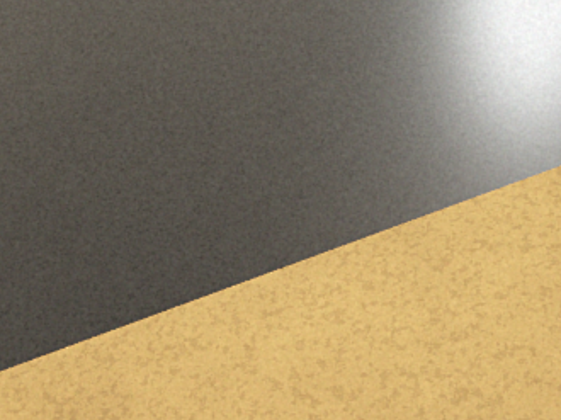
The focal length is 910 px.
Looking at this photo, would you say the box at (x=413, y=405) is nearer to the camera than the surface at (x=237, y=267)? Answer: yes
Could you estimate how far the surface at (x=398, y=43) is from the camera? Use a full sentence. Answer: The scene depth at the surface at (x=398, y=43) is 0.348m.
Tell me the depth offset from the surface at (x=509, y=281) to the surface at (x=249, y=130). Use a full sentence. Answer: The offset in depth of the surface at (x=249, y=130) relative to the surface at (x=509, y=281) is 0.107m.
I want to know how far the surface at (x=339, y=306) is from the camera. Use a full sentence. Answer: In this image, the depth of the surface at (x=339, y=306) is roughly 0.229m.
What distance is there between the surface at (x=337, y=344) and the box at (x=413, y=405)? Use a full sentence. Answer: Measured point to point, the surface at (x=337, y=344) and the box at (x=413, y=405) are 0.026m apart.
